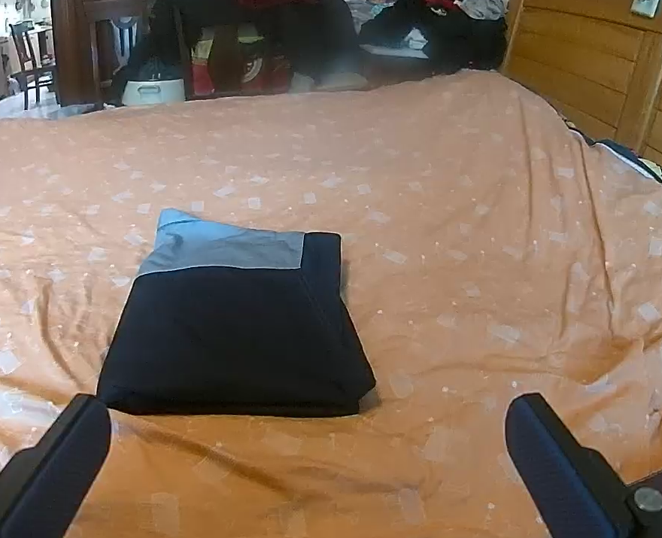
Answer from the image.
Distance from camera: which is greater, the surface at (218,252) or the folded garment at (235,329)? surface at (218,252)
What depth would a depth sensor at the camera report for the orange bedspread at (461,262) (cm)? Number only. 64.8
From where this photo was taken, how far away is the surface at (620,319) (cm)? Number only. 52.3
